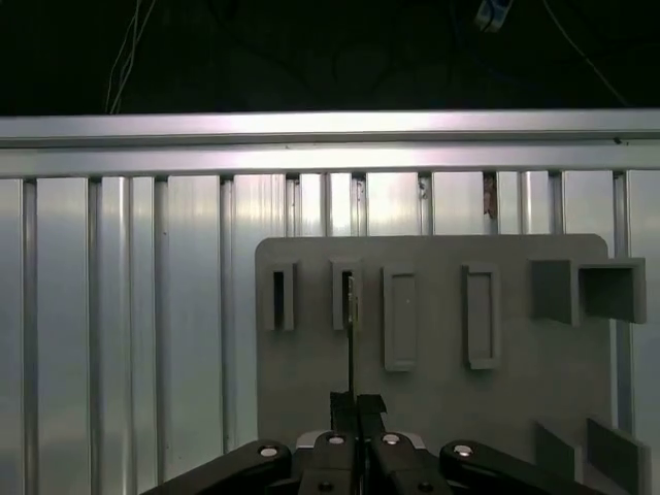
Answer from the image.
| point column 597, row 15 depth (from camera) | 108 cm. |
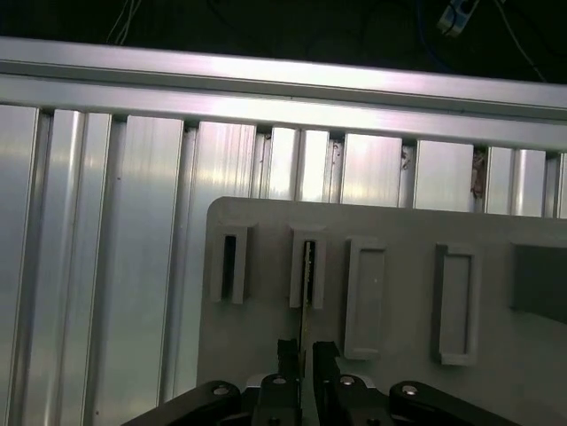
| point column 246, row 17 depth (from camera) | 102 cm. |
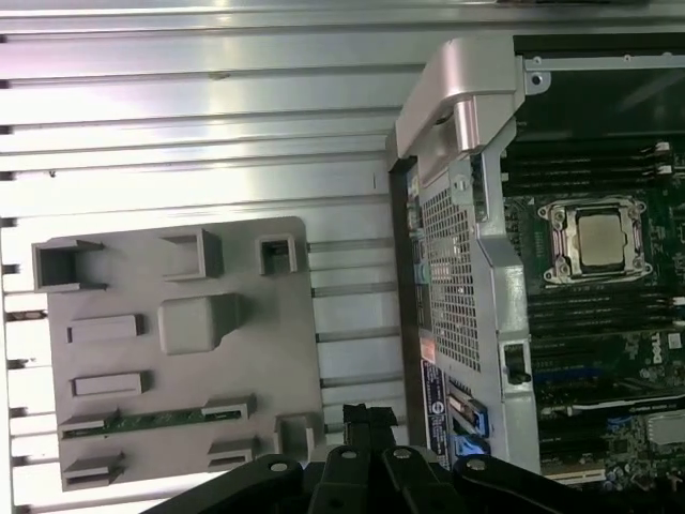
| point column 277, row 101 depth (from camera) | 38 cm. |
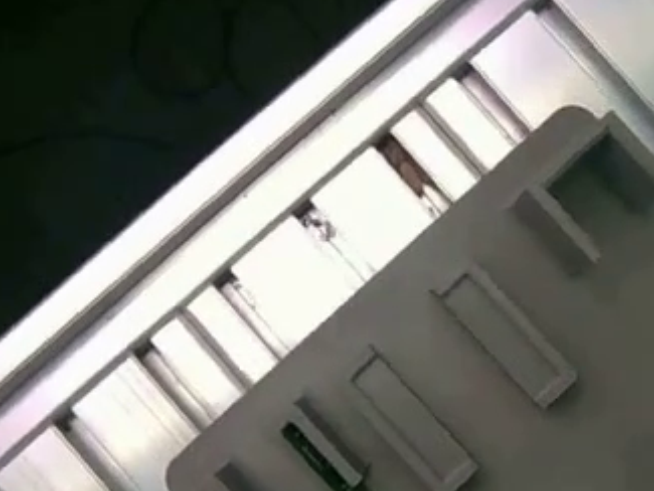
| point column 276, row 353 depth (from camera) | 30 cm. |
